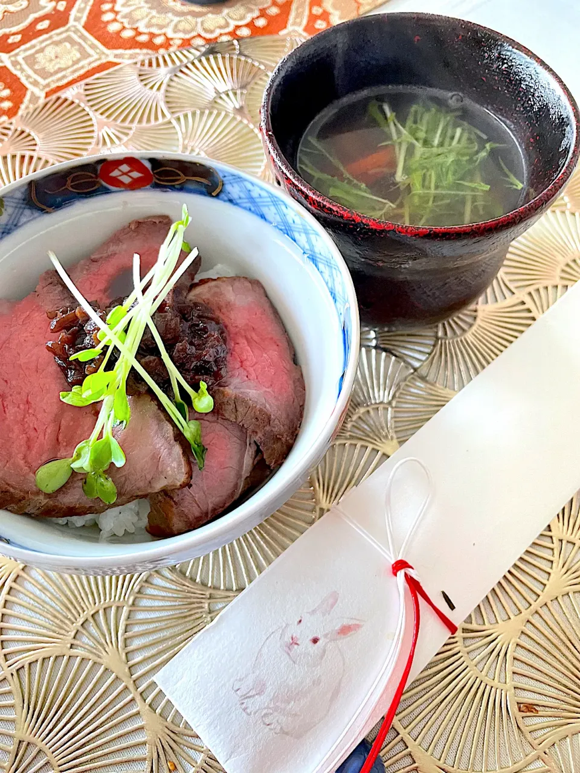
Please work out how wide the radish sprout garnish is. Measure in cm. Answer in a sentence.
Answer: A gripper closing on the radish sprout garnish needs an opening of about 4.0 cm.
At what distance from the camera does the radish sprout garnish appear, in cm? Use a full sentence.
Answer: The camera's distance to the radish sprout garnish comes out to 22.9 cm.
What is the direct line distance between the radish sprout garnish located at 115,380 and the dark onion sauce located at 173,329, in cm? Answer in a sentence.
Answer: The actual distance between the radish sprout garnish located at 115,380 and the dark onion sauce located at 173,329 is close to 2.5 cm.
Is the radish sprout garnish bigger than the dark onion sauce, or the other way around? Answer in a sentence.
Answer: Of the radish sprout garnish and the dark onion sauce, the bigger one in real life is the radish sprout garnish.
